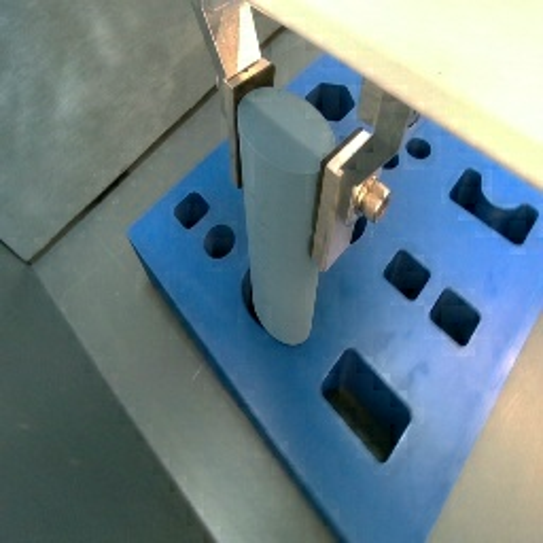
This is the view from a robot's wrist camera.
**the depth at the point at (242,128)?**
Maybe 12.6 cm.

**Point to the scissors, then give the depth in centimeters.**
No scissors in view, so I can't say.

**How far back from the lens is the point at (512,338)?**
Depth: 18.5 cm.

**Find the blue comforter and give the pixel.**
There isn't a blue comforter in this view.

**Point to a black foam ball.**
I'd need a view that shows the black foam ball, and this one doesn't.

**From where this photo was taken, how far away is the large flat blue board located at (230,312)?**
Maybe 20.7 cm.

